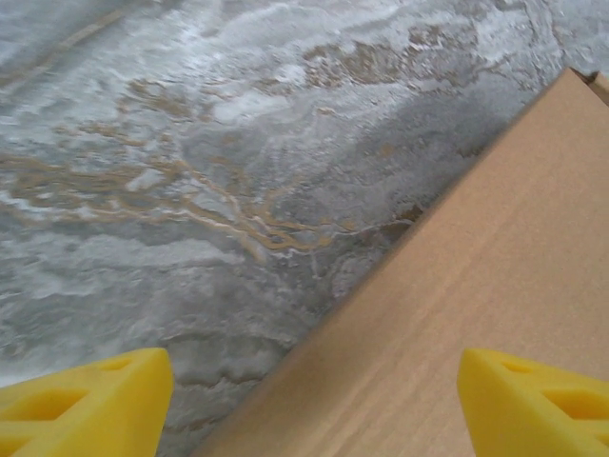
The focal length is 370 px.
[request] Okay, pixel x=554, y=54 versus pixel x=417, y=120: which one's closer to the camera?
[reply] Pixel x=417, y=120
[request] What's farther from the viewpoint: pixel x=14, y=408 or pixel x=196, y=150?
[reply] Pixel x=196, y=150
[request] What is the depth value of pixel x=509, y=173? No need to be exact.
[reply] Approximately 0.15 meters
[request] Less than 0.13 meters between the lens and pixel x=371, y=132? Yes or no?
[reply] No
